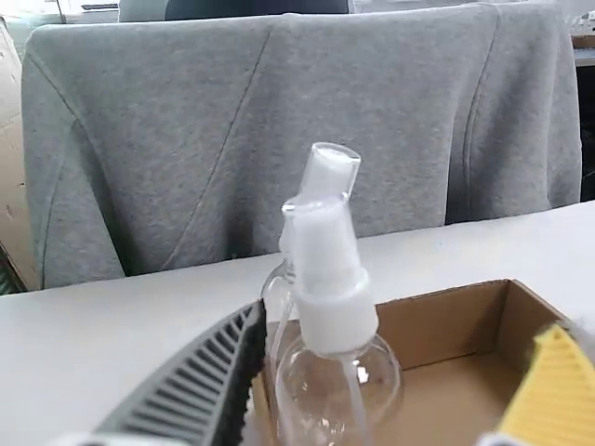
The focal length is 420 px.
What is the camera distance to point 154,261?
397 millimetres

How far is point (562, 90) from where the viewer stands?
1.352 feet

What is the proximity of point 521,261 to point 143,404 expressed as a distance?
13.19 inches

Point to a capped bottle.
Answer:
(325, 373)

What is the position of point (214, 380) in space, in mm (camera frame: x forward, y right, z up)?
(89, -18, -33)

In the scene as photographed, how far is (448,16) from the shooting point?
1.124 ft

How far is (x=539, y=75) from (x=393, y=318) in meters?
0.300

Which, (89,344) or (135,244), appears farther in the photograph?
(135,244)

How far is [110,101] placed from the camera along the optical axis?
0.330m

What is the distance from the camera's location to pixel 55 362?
0.282 meters

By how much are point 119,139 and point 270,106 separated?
0.126 metres

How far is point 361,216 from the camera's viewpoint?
15.83 inches

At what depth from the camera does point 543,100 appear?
1.314 ft

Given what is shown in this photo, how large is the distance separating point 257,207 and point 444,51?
0.685 feet

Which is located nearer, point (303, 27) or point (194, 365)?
point (194, 365)

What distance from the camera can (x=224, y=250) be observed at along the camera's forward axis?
0.405 metres

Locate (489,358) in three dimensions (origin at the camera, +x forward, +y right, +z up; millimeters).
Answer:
(256, 116, -81)

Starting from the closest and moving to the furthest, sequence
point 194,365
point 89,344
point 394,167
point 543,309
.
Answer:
point 194,365, point 543,309, point 89,344, point 394,167
